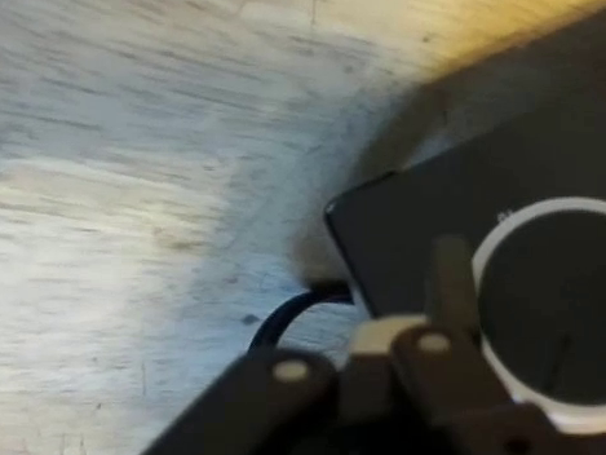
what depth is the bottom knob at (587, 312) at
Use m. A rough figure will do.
0.17
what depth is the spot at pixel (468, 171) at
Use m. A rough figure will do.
0.22
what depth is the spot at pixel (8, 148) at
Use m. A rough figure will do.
0.20
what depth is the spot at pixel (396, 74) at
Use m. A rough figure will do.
0.23
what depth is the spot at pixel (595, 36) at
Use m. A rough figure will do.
0.24
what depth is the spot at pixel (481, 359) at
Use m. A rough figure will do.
0.12
